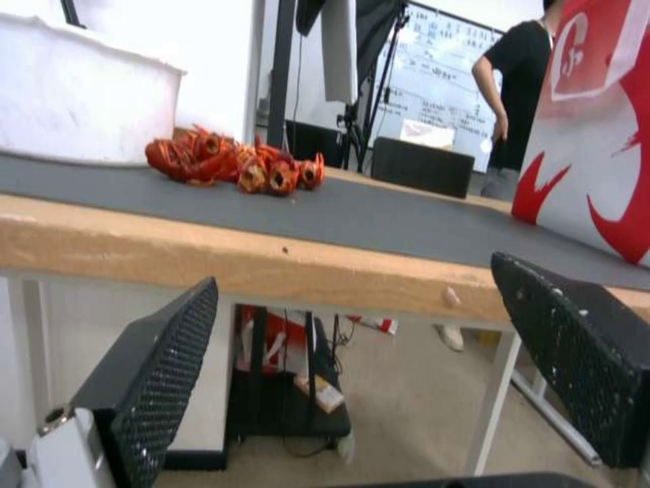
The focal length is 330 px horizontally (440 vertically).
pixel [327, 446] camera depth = 115.8cm
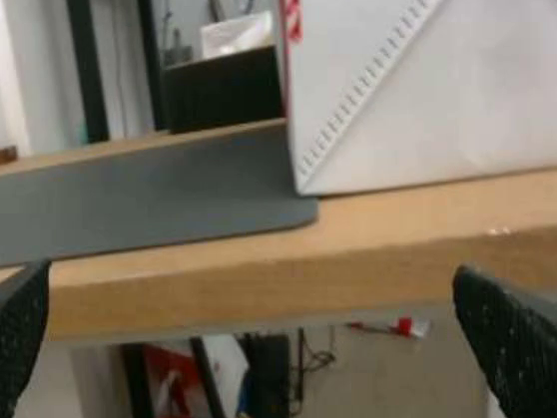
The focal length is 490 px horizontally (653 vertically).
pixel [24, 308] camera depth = 9.7cm
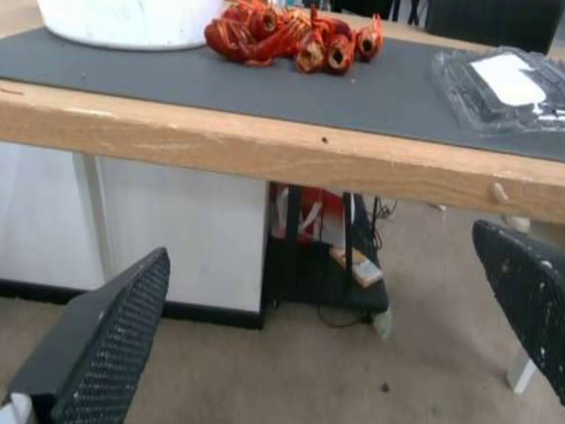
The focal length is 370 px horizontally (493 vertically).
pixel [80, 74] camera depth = 28.2cm
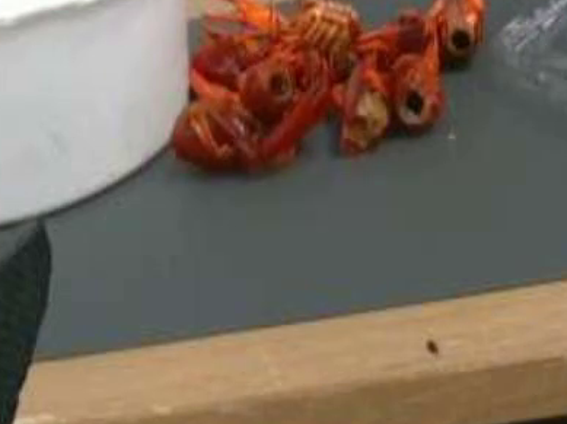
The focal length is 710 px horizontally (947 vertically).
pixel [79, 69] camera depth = 34.7cm
